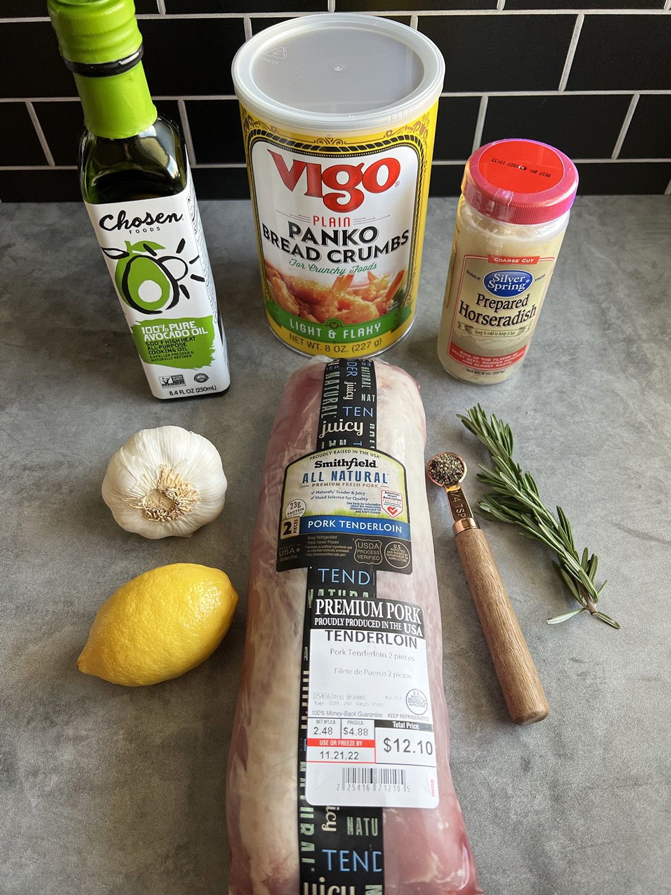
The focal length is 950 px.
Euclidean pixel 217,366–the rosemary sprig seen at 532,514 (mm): 182
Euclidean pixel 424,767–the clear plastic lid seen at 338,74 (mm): 323
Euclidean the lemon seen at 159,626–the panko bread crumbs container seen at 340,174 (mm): 222
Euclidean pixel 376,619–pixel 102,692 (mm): 132
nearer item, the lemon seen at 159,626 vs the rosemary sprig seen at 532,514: lemon
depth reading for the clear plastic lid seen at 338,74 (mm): 464
